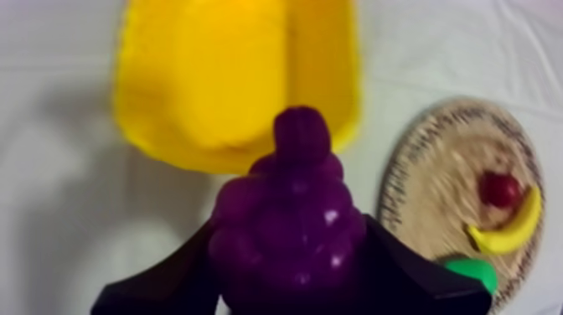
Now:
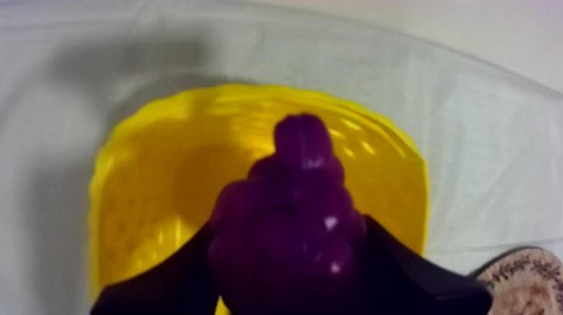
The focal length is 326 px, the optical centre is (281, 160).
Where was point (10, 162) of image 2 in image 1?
[52, 25]
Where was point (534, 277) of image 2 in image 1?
[496, 131]
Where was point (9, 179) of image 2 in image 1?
[49, 37]
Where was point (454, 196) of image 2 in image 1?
[402, 44]
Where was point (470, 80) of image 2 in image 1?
out of view
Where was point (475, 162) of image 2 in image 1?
[417, 24]
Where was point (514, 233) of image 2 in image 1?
[466, 87]
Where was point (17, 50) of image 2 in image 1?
out of view
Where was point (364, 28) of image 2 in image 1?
out of view
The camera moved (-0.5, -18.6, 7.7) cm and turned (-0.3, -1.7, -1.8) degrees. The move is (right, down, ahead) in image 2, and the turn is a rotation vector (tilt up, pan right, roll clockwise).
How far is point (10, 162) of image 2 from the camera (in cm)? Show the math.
In image 1: (52, 25)
Lens distortion: too large to triangulate
Depth by eye ≈ 24.2 cm
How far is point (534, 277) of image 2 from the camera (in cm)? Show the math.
In image 1: (496, 131)
Lens distortion: too large to triangulate
Depth by eye ≈ 30.4 cm
